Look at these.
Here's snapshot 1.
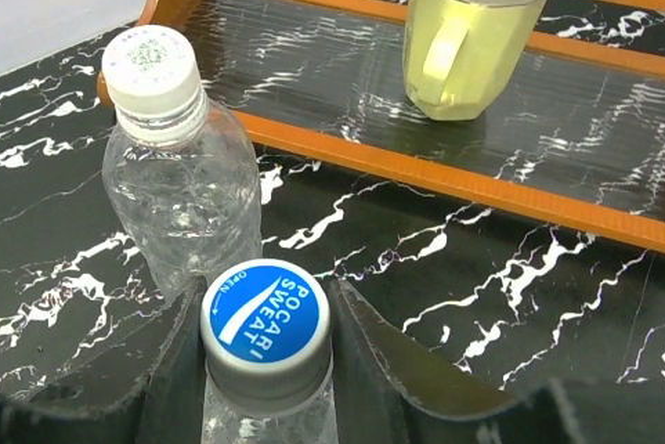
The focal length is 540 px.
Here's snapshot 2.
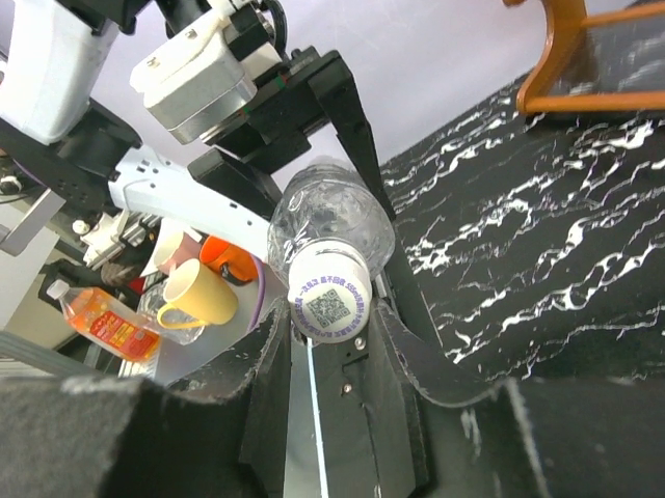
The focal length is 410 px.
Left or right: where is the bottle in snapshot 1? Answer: Left.
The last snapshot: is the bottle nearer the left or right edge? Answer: Left.
